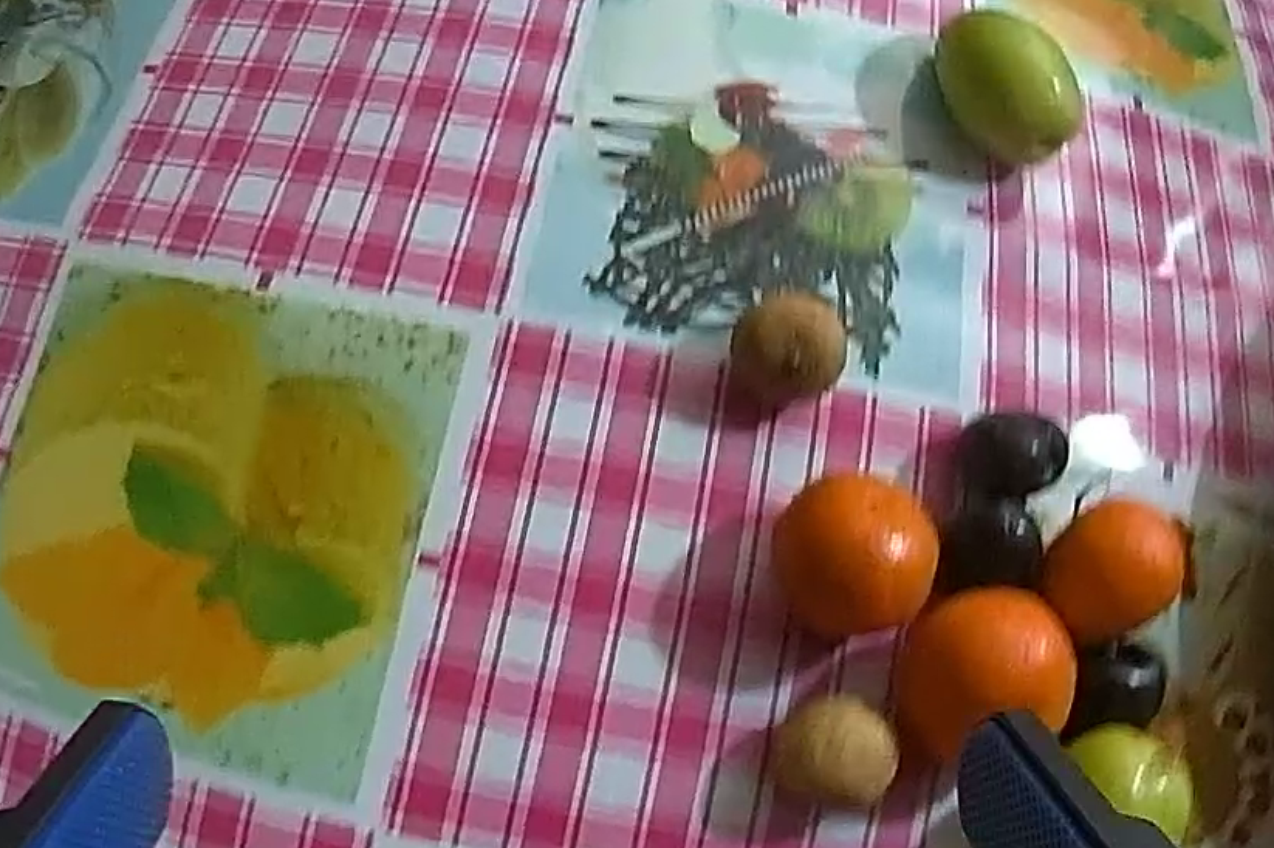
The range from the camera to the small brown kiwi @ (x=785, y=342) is 8.2 in.
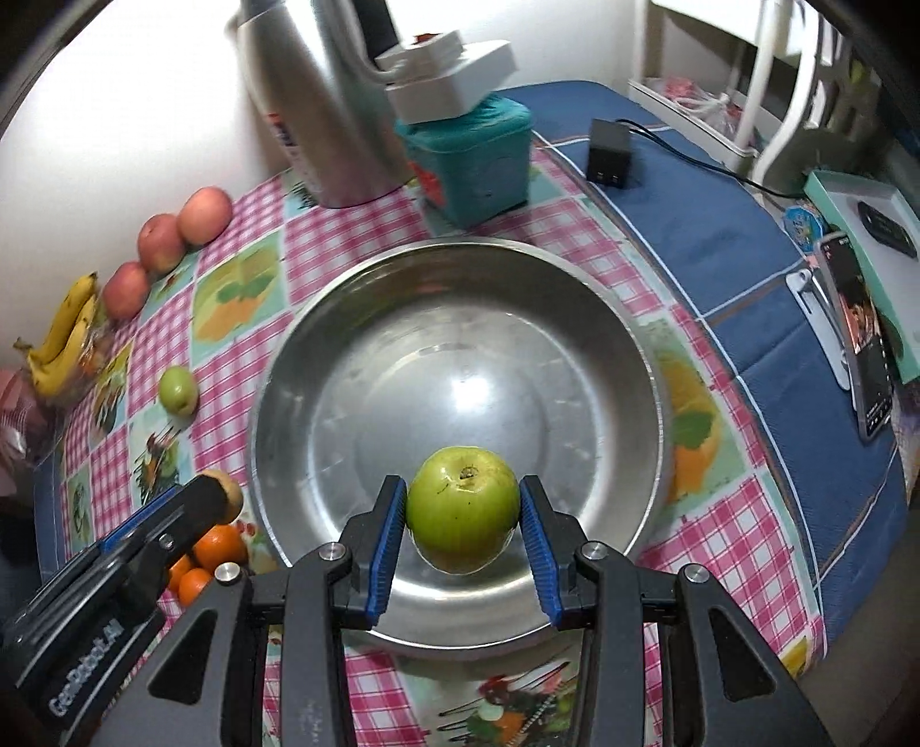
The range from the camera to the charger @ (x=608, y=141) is 8.6 in.
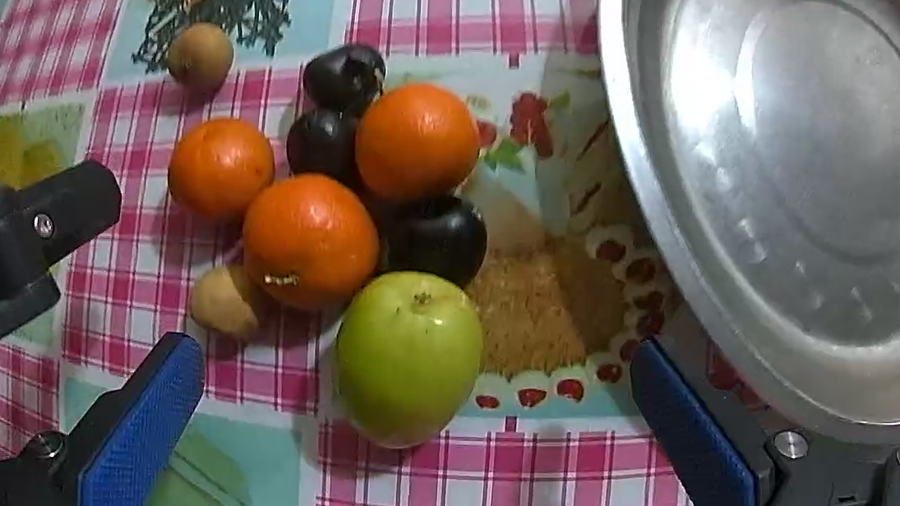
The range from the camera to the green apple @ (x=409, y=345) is 4.5 in.
